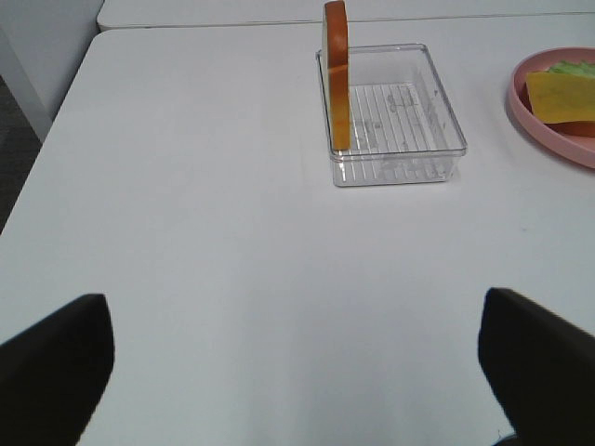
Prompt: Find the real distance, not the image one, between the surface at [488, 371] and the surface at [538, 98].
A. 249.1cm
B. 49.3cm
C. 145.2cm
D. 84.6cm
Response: B

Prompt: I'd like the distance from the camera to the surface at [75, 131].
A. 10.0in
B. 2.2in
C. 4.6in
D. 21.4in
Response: D

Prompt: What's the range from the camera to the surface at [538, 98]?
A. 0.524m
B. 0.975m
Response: A

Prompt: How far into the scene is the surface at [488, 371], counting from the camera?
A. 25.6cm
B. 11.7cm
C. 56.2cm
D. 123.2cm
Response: B

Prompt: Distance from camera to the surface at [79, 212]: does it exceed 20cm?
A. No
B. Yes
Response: B

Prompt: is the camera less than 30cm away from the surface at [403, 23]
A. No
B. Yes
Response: A

